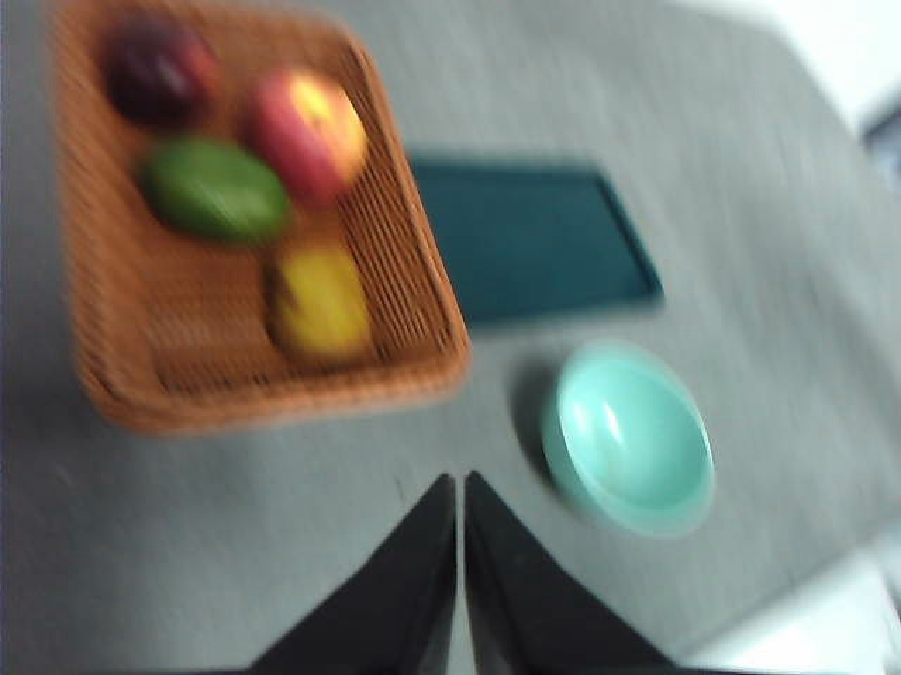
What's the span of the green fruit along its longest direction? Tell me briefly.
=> The overall length of the green fruit works out to 0.087 m.
